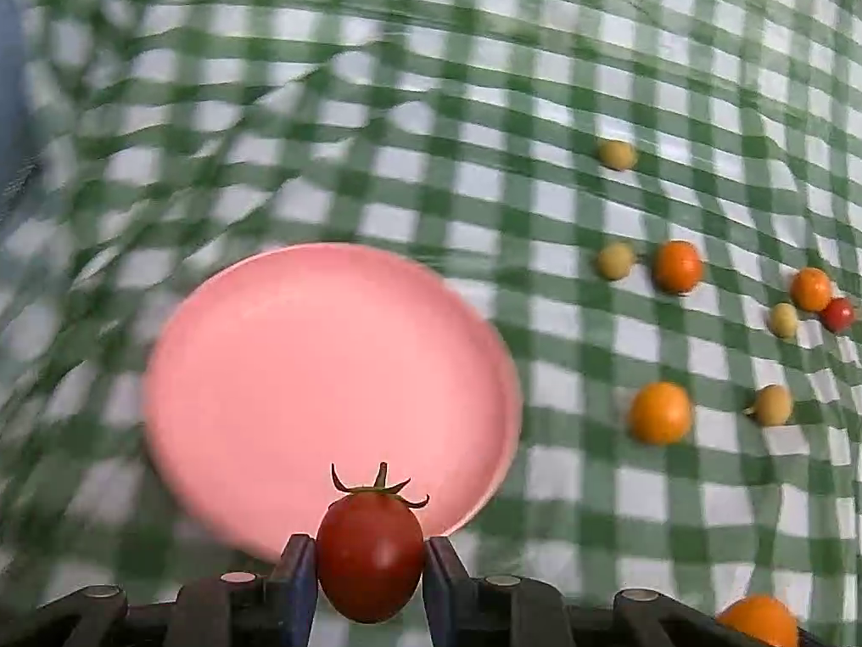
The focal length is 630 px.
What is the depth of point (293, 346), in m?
0.36
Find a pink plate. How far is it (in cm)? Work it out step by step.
Pixel: (311, 357)
Endpoints: (145, 424), (514, 368)
Size in pixels = sqrt((514 - 145)^2 + (424 - 368)^2) = 373 px
Actual size ≈ 20.3 cm
Distance from the camera = focal length * actual size / size in pixels = 630 * 20.3 / 373 = 34.3 cm
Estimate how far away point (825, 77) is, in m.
0.48
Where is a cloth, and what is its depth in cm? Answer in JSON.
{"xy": [391, 42], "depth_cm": 51.6}
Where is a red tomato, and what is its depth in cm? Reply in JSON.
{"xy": [368, 544], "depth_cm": 13.8}
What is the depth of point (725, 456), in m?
0.37
